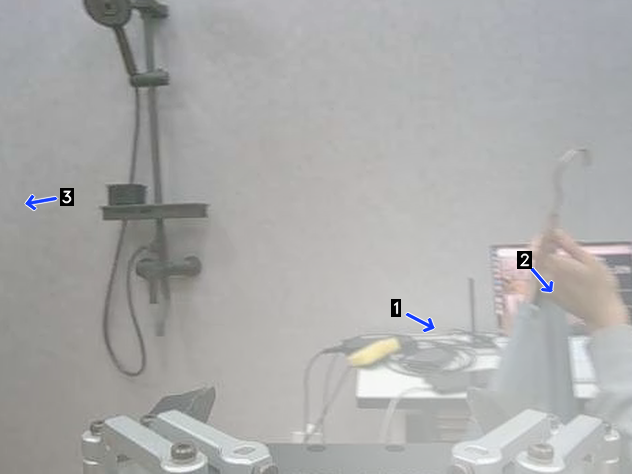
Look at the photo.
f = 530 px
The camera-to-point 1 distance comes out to 1.5 metres.
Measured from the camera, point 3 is 1.6 metres away.
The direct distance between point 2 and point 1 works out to 0.8 metres.
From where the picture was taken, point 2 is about 0.7 metres away.
